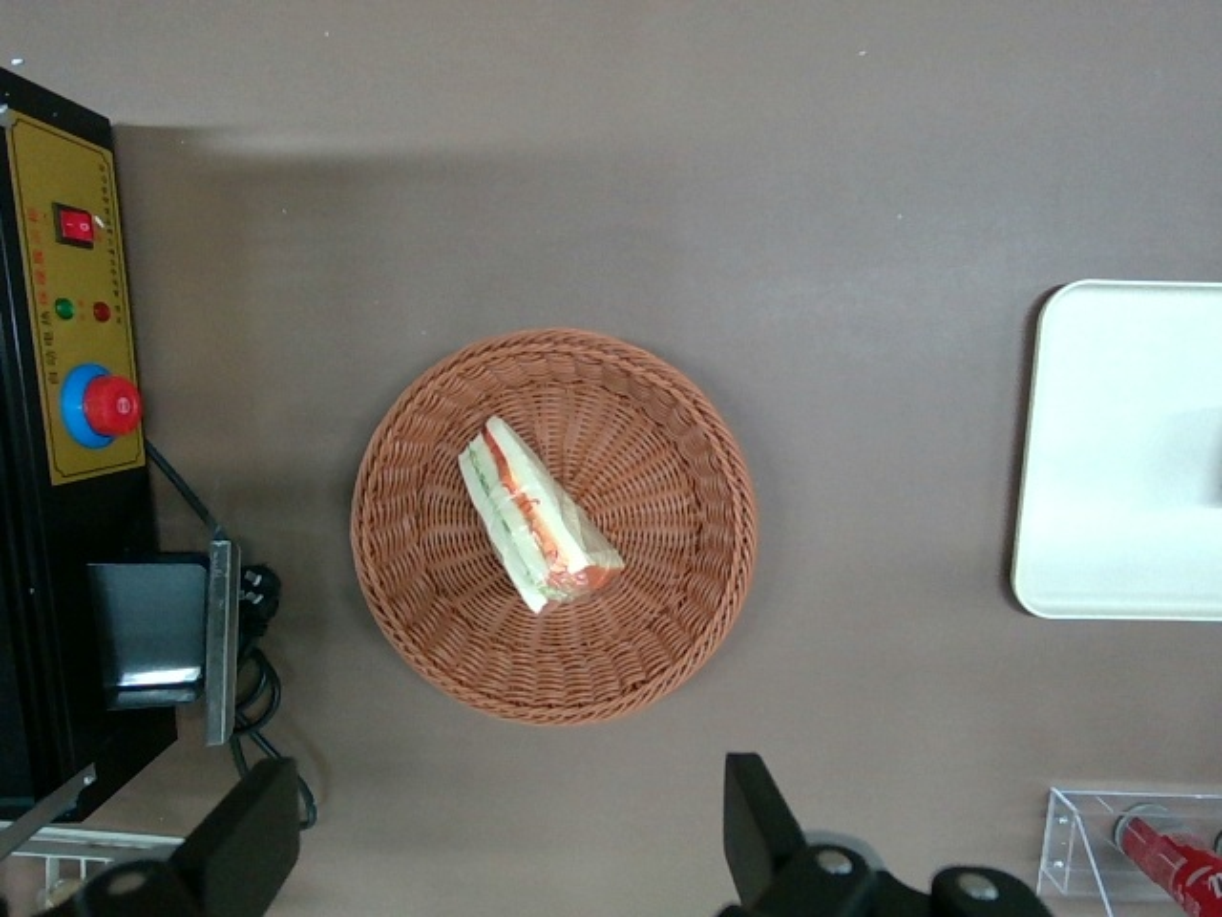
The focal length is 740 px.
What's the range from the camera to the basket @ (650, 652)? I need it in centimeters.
Looks like 57cm.

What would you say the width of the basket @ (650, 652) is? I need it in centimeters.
Probably around 29cm.

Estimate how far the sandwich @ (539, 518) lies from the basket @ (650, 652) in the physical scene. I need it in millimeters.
158mm

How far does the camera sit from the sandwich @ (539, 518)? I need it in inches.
The depth is 19in.

